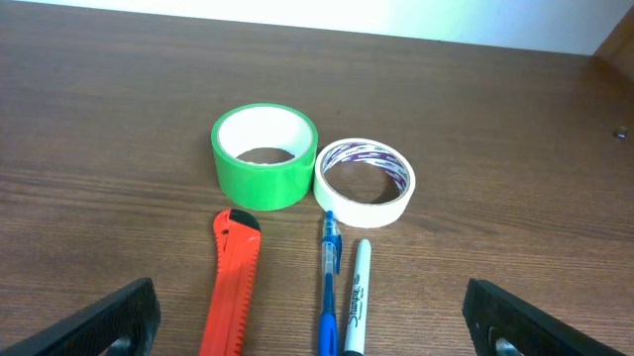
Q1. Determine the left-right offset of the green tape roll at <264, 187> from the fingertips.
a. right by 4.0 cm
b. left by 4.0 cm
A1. b

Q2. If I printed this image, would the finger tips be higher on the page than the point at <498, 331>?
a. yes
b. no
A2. a

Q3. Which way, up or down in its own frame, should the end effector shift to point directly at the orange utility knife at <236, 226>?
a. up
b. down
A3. b

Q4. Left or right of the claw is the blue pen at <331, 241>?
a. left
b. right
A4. b

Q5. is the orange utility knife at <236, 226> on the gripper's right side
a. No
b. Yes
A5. a

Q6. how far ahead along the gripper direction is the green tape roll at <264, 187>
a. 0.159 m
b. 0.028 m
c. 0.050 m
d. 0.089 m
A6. a

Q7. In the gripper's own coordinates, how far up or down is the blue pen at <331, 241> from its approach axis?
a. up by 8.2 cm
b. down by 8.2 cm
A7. b

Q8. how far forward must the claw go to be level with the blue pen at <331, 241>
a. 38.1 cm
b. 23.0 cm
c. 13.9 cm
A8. c

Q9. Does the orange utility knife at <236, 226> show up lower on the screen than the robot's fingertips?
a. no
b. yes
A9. a

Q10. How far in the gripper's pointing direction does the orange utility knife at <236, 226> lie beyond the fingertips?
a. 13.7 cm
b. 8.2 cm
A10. a

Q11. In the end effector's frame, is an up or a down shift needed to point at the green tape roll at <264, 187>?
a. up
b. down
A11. b

